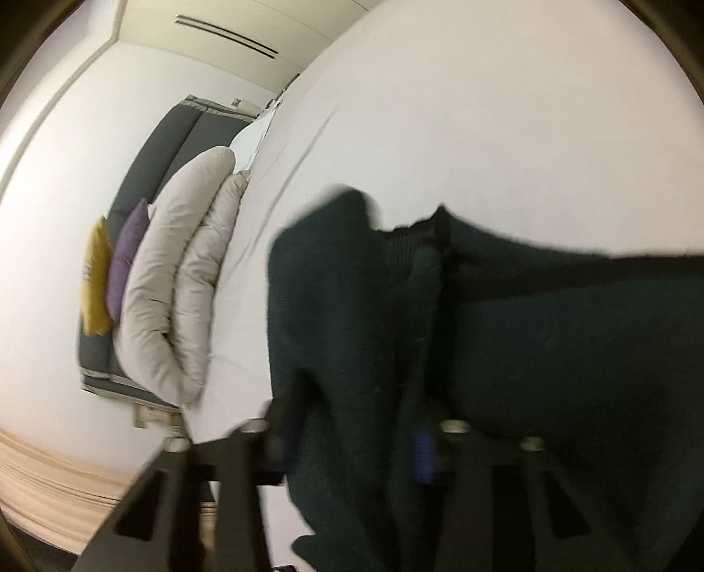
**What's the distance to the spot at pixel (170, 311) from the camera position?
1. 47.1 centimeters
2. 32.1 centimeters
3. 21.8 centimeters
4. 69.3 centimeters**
4.

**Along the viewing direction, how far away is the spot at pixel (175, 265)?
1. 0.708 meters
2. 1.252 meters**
1.

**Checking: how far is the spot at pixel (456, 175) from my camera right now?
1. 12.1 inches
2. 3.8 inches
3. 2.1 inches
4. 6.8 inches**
4.

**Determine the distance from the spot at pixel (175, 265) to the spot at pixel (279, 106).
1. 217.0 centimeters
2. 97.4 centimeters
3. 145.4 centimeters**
2.

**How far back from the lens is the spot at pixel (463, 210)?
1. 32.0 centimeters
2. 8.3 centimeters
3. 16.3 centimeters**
3.

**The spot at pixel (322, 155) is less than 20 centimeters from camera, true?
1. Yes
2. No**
2.

